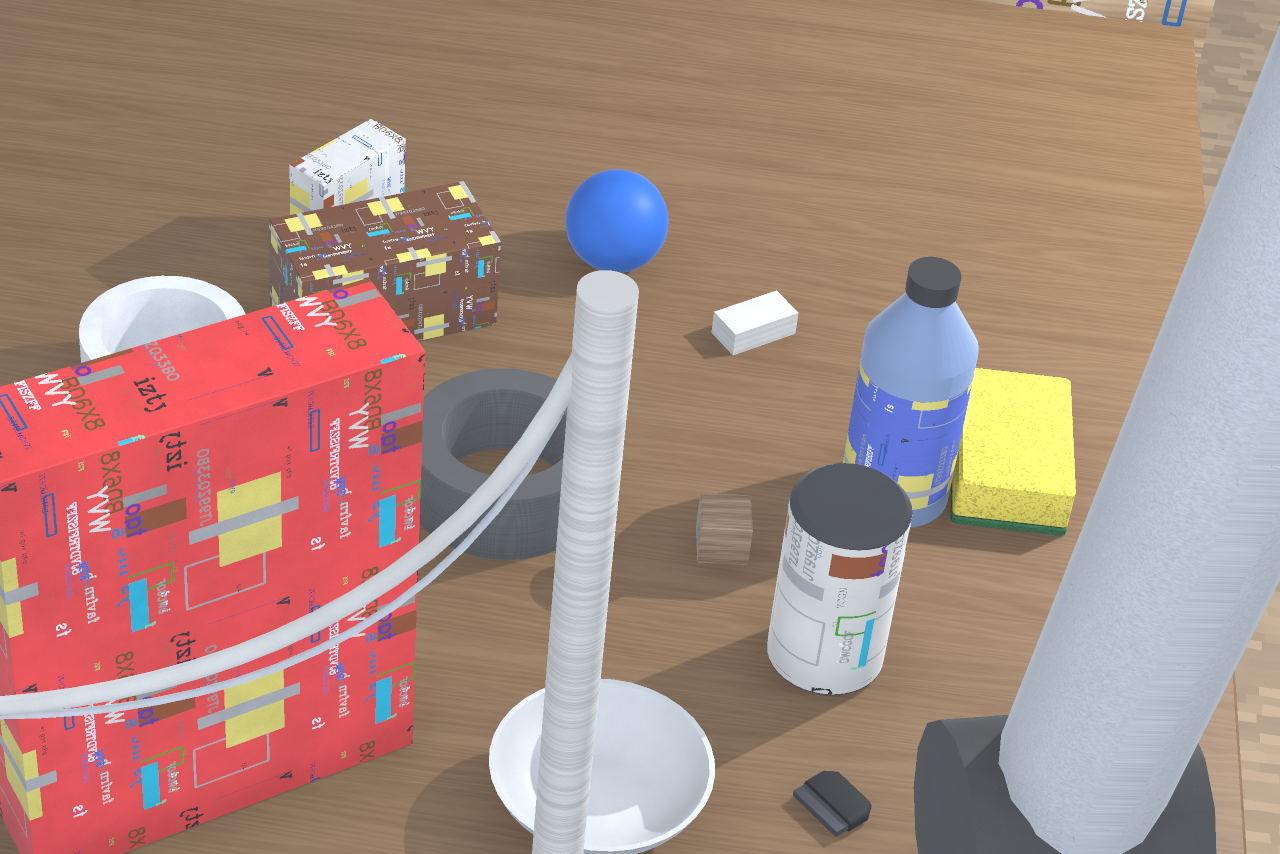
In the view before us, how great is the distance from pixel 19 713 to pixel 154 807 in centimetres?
19.3

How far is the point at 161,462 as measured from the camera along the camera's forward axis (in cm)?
124.7

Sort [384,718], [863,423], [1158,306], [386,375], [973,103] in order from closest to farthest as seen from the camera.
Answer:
[386,375], [384,718], [863,423], [1158,306], [973,103]

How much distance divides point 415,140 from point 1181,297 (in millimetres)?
956

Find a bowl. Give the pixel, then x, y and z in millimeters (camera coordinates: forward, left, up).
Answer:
(629,772), at (1470, 6, -185)

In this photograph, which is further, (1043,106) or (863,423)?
(1043,106)

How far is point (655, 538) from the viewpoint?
1.610m

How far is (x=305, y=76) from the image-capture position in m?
1.927

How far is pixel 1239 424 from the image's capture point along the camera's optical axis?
100.2 centimetres

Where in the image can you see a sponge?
(1016, 454)

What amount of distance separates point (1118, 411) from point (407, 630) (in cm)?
53.6

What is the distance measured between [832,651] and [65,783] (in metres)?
0.418

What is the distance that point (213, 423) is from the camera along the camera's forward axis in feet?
4.098

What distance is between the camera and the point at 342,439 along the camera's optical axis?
1300mm

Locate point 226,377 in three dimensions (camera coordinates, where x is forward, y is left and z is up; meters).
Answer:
(1.266, 0.190, 0.023)

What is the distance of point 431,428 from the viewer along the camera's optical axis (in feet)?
5.232

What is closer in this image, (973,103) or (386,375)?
(386,375)

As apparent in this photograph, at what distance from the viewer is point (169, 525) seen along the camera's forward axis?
1.276m

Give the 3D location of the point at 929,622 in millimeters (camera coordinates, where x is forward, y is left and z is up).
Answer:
(1576, -166, -112)
